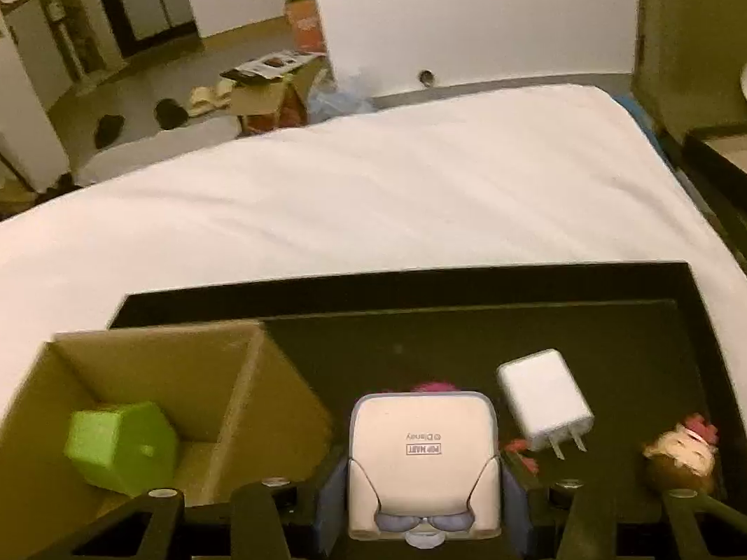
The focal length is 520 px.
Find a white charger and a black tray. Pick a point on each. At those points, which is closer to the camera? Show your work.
White charger: pixel (548, 404), depth: about 27.3 cm
Black tray: pixel (633, 334), depth: about 31.5 cm
Depths: 27.3 < 31.5
Answer: white charger
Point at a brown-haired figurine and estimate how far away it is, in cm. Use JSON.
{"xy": [680, 458], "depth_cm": 23.0}
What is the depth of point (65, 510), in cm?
24.5
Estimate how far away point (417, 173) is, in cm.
45.5
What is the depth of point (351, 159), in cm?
48.7
